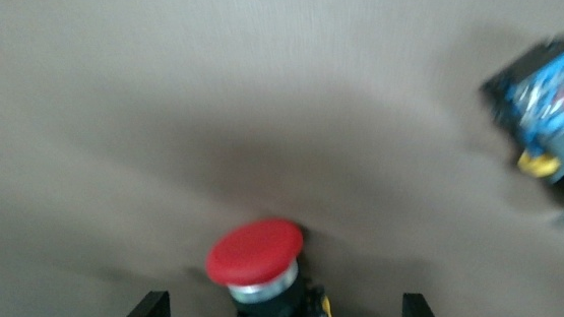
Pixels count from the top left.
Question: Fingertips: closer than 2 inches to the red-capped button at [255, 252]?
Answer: Yes.

